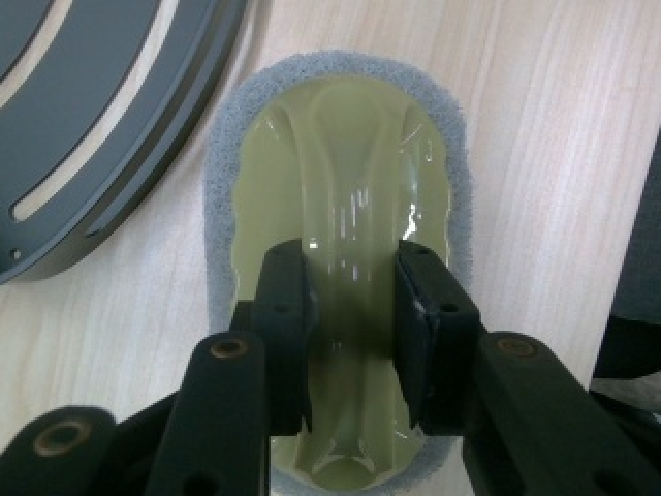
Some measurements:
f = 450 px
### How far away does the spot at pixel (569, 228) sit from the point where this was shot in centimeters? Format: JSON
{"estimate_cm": 20.5}

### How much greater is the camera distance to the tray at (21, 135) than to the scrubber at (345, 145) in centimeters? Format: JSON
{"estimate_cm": 8.0}

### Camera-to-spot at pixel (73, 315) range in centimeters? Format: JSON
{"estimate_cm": 18.4}

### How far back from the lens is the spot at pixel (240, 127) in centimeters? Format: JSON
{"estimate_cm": 12.2}

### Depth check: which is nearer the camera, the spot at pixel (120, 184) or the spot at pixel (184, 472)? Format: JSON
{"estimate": "spot at pixel (184, 472)"}

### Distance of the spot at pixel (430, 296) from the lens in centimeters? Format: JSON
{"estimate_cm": 8.1}

